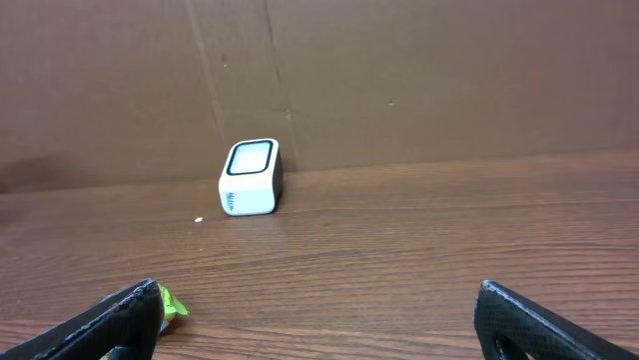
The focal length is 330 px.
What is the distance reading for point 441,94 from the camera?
55.6 centimetres

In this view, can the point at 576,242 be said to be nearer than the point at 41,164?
Yes

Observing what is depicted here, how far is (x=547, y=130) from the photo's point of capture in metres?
0.55

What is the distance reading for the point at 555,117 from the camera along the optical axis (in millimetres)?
540

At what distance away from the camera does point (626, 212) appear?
0.40 m

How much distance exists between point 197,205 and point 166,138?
0.631 ft

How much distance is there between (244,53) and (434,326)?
518 millimetres

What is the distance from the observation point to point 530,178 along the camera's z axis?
1.656ft

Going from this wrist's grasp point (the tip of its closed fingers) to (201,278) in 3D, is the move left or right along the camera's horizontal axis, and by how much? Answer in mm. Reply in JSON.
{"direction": "left", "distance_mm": 144}

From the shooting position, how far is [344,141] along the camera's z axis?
62.2 cm

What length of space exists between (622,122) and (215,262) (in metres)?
0.68

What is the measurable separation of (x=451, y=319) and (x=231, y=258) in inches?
10.87

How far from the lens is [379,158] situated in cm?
62.4

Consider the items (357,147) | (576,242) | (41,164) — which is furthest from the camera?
(41,164)

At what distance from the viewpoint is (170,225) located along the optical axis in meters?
0.54

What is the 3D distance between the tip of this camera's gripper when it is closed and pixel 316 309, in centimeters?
25.8

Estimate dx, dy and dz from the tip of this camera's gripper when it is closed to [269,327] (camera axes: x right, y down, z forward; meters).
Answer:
(-0.047, 0.113, 0.227)

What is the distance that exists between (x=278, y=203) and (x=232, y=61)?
0.899 feet

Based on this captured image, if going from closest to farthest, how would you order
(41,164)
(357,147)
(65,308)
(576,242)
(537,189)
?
(576,242) → (65,308) → (537,189) → (357,147) → (41,164)

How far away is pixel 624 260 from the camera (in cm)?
33.0

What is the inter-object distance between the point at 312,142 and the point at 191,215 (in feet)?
0.85

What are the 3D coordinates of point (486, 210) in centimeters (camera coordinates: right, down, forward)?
(23.5, 4.4, 44.5)

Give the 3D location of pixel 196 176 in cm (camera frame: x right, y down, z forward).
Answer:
(-26.6, -0.5, 71.4)

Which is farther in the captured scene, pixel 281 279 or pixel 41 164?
pixel 41 164

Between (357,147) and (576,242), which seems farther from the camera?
(357,147)

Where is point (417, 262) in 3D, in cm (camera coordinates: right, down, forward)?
(11.7, 9.7, 37.3)

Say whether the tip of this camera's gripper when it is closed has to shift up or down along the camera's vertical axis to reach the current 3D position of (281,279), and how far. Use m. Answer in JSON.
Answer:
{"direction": "down", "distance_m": 0.084}
